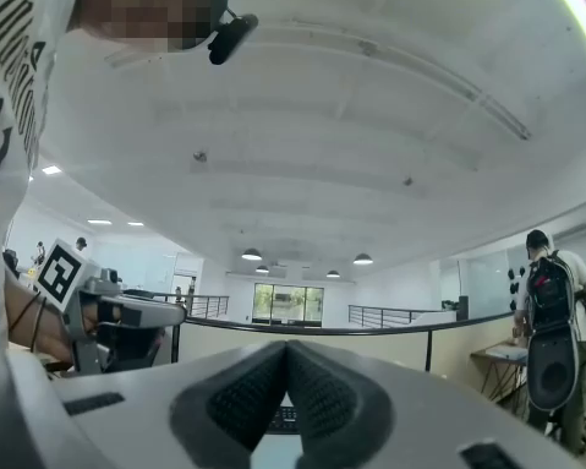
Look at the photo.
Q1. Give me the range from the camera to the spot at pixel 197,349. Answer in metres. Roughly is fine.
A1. about 0.96 m

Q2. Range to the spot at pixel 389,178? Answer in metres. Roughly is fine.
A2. about 3.60 m

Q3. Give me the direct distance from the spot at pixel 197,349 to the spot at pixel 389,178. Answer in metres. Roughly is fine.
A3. about 4.21 m

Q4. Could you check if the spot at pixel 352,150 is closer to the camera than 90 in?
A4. no

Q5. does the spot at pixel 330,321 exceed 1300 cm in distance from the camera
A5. no

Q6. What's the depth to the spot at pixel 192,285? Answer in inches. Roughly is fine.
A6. about 214 in

